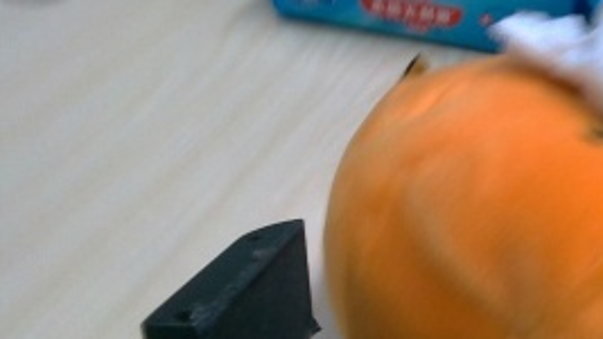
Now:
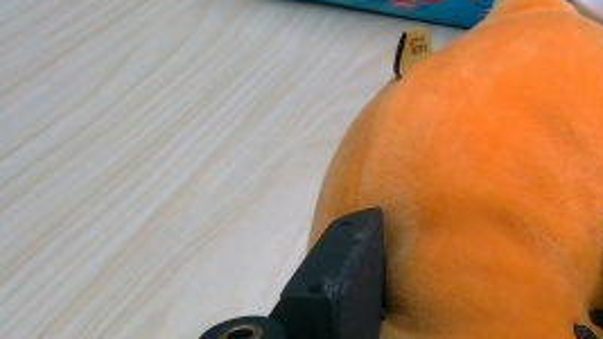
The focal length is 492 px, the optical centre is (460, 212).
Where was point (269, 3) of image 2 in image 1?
[289, 27]
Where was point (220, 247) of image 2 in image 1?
hidden
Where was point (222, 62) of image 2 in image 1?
[245, 85]
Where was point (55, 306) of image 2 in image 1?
[95, 322]
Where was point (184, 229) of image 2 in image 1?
[212, 248]
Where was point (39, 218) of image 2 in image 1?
[79, 238]
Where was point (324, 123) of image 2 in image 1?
[342, 144]
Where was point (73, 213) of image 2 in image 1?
[110, 233]
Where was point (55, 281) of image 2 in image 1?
[95, 298]
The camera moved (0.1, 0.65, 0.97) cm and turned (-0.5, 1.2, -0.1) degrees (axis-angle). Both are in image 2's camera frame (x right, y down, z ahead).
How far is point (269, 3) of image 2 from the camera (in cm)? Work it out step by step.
Match in image 1: (289, 27)
Lens distortion: small
Without the rotation = (289, 27) rotated by (0.5, -1.2, 0.1) degrees = (277, 20)
Parallax in y = 20 - 3 = 17 px
Pixels from centre = 20 - 212 = -192 px
Depth = (focal length * move down - pixels from centre * move ahead) / parallax = (492 * 0.65 - (-192) * 0.97) / 17 = (319.8 - (-186.24)) / 17 = 506.04 / 17 = 29.8 cm
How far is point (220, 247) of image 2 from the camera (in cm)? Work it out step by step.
Match in image 1: hidden, so can't triangulate
Estimated depth ≈ 18.9 cm
